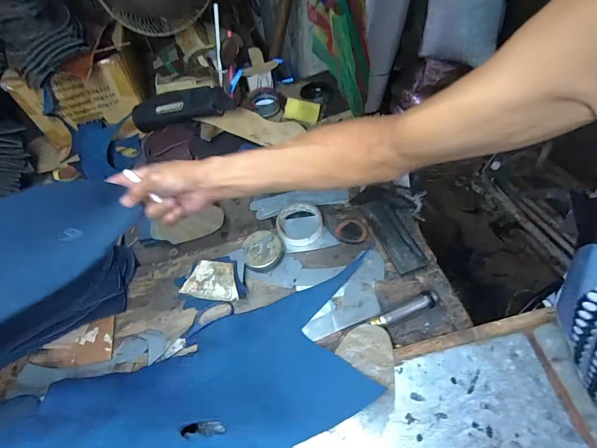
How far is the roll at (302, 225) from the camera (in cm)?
60.1
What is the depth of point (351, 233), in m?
0.579
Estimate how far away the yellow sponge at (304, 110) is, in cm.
79.2
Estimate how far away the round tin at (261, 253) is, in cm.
57.7
